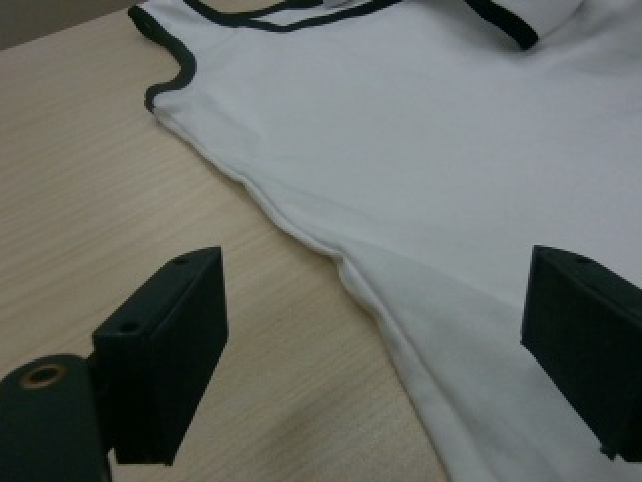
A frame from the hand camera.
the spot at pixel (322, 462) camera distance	11 cm
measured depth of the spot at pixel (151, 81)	30 cm
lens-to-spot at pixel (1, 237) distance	20 cm
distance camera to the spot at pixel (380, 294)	14 cm
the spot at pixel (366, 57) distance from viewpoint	26 cm
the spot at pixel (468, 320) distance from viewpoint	13 cm
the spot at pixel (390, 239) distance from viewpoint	16 cm
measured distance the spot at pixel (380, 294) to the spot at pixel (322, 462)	5 cm
